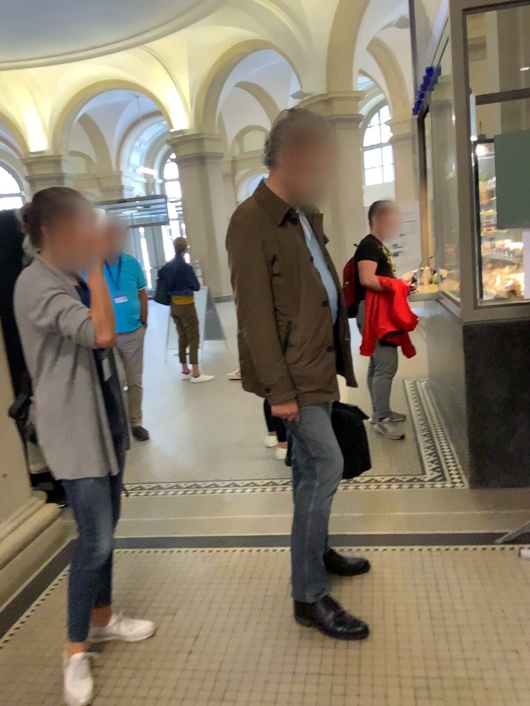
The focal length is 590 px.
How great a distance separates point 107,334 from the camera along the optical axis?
6.15ft

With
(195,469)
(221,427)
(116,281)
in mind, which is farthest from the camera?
(221,427)

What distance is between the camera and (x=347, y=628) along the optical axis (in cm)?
216

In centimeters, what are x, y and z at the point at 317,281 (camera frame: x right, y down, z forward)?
(19, -26, 220)

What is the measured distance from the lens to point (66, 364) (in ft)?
6.35

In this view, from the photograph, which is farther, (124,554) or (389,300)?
(389,300)

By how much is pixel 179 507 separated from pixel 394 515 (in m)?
1.23

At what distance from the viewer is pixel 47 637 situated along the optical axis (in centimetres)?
237

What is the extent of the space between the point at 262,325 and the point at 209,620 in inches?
47.6

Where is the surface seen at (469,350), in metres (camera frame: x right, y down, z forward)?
(1.10, 0.00, 3.16)

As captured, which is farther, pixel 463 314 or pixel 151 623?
pixel 463 314

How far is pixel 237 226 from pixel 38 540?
6.35ft

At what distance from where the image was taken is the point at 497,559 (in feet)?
8.46

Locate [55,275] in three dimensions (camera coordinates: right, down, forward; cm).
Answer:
(-68, -24, 188)

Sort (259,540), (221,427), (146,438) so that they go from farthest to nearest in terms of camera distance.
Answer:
(221,427) > (146,438) > (259,540)

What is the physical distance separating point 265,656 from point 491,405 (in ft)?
5.88

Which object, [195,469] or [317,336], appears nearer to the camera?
[317,336]

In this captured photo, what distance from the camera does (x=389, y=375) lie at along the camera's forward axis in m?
4.31

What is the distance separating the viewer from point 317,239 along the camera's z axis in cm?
229

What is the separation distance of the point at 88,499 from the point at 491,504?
2120 mm

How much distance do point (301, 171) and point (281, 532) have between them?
70.5 inches

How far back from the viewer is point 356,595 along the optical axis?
94.9 inches

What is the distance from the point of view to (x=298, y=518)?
7.39 feet
